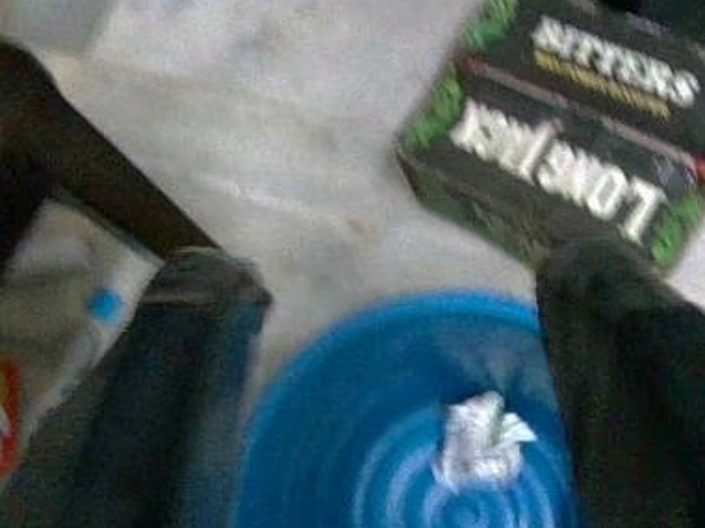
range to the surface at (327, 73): 80 centimetres
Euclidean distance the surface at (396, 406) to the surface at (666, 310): 58 centimetres
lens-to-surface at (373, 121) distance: 78 centimetres
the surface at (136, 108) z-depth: 83 centimetres
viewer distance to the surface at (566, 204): 57 centimetres
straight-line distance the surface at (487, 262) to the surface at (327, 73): 27 centimetres
